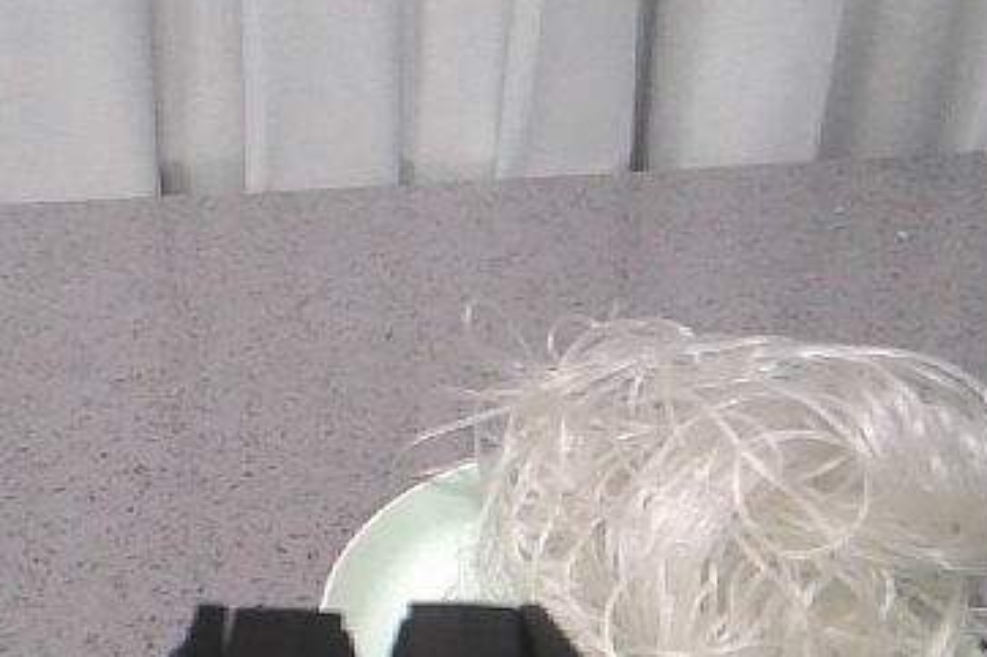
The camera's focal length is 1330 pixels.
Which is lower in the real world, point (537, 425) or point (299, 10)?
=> point (537, 425)
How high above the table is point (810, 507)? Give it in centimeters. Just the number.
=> 8
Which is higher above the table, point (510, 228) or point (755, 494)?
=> point (755, 494)
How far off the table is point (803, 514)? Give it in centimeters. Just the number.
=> 7
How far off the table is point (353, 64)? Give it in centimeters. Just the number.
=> 7
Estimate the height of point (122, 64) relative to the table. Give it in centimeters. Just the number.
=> 7
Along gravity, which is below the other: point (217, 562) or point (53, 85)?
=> point (217, 562)
